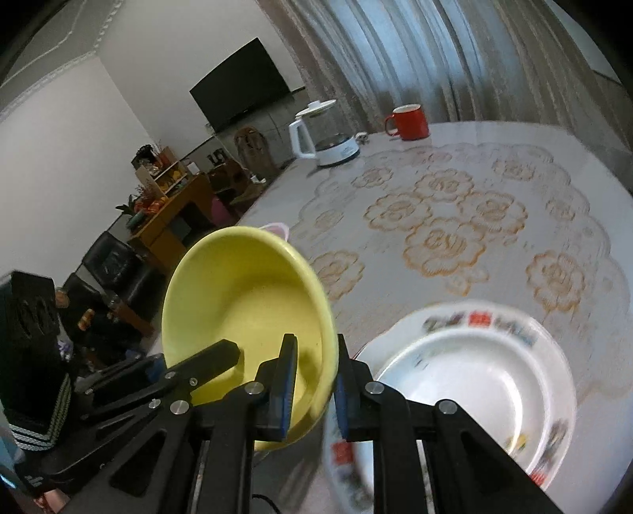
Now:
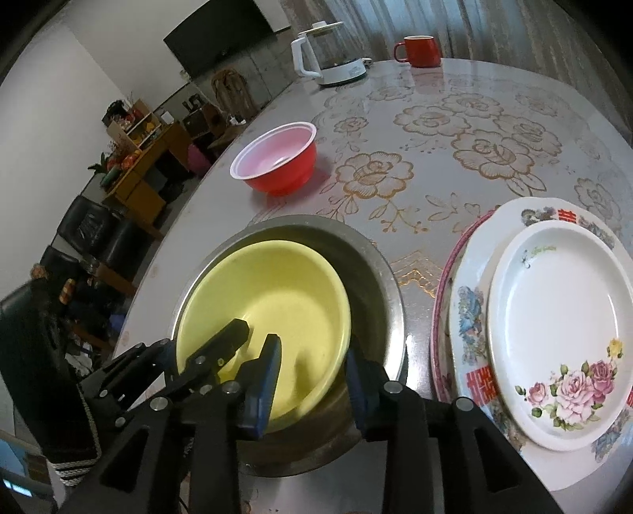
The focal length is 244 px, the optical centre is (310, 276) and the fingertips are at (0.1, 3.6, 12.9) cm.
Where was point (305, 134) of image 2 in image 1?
[279, 236]
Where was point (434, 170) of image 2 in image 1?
[380, 272]
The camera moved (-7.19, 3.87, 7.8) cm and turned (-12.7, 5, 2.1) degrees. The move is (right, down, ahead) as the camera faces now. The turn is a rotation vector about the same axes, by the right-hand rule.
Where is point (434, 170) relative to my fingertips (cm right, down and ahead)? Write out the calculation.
Match in image 1: (380, 272)
Lens distortion: too large to triangulate
Estimated depth ~ 21.8 cm
Right of the camera ~ 13.2 cm
Down from the camera ~ -11.3 cm
Offset = (right, down, depth) - fingertips = (13.2, -11.3, 21.8) - (0.1, 3.6, 12.9) = (13.1, -14.9, 8.9) cm
Between the fingers? no
